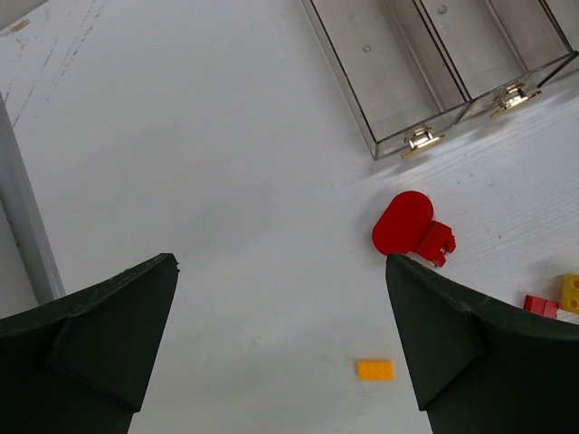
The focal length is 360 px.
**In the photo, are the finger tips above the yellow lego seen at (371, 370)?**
Yes.

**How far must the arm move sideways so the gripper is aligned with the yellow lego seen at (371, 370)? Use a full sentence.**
To line the gripper up with the yellow lego seen at (371, 370), it needs to move 8.2 centimeters to the right.

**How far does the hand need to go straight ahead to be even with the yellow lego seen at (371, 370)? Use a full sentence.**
In the pointing direction, the distance still to close between the jaws and the yellow lego seen at (371, 370) is 2.0 centimeters.

